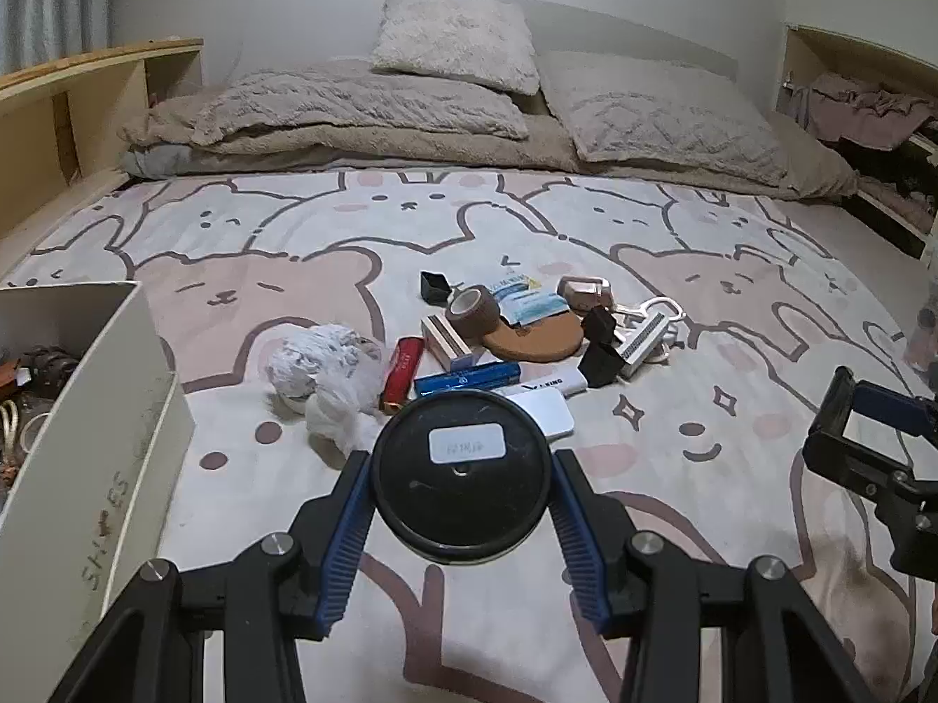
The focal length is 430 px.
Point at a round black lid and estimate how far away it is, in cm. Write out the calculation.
Position in the image: (460, 467)
Edge pixels: (372, 476), (550, 476)
Size in the image = 550 - 372 = 178 px
Actual size ≈ 4.6 cm
Distance = focal length × actual size / size in the image = 430 × 4.6 / 178 = 11.1 cm
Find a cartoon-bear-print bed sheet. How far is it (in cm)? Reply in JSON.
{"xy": [448, 673], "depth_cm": 16.0}
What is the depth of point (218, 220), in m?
0.531
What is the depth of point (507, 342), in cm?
35.3
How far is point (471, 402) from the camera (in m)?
0.120
